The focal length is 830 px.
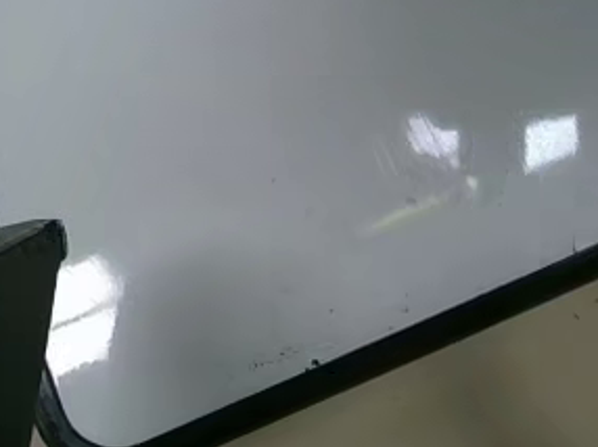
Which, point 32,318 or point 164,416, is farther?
point 164,416

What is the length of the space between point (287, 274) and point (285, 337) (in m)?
0.010

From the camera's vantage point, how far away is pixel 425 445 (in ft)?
0.427

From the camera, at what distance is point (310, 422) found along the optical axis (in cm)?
13.3

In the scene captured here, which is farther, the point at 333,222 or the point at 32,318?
the point at 333,222

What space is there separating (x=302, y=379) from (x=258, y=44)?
0.058 meters

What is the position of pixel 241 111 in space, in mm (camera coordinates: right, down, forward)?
(-10, -19, 142)

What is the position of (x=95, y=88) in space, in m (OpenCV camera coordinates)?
(-0.036, -0.024, 0.143)

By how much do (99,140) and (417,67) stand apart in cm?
5.7

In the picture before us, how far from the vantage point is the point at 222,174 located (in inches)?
5.50

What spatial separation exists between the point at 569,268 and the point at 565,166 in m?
0.017

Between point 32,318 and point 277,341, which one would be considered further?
point 277,341

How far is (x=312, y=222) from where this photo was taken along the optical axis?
0.138 meters

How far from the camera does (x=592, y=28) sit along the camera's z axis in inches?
5.62

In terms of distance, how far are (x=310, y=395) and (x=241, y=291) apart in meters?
0.020

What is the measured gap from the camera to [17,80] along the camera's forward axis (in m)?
0.144

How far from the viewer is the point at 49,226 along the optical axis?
9.9 centimetres

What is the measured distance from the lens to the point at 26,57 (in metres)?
0.144

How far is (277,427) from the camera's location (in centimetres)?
13.4

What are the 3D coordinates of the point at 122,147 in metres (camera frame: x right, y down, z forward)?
(-0.031, -0.013, 0.141)

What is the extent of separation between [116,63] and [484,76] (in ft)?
0.211
